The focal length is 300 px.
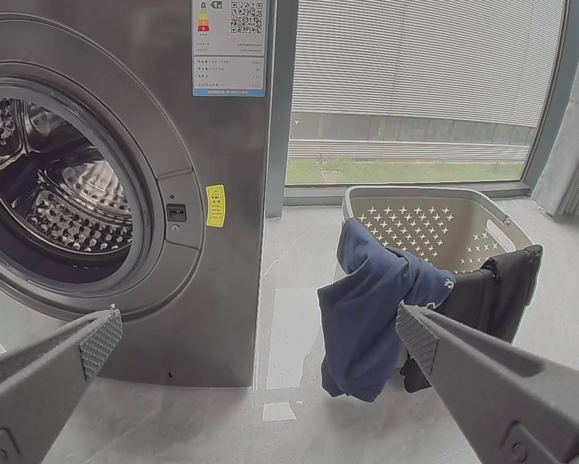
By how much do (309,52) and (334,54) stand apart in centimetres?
9.4

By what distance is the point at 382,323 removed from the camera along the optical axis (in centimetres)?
46.8

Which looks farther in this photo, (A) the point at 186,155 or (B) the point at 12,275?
(B) the point at 12,275

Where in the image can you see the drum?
(47, 184)

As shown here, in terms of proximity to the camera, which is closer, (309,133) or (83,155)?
(83,155)

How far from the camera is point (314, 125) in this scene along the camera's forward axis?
1.081 metres

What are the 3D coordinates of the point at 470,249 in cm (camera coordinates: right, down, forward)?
(46.1, 6.0, 71.2)

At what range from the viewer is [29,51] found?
0.184 m

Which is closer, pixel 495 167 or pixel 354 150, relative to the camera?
pixel 354 150

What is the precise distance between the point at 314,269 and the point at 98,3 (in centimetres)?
86.5

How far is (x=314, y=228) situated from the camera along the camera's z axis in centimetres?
110.3

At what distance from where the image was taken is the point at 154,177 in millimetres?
295

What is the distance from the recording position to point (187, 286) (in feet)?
1.288

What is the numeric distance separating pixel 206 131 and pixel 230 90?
47 mm

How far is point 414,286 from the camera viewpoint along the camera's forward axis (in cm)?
44.5

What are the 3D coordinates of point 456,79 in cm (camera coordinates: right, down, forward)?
(72.8, -60.1, 105.8)

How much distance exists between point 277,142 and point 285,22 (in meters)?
0.382

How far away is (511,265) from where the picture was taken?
18.88 inches
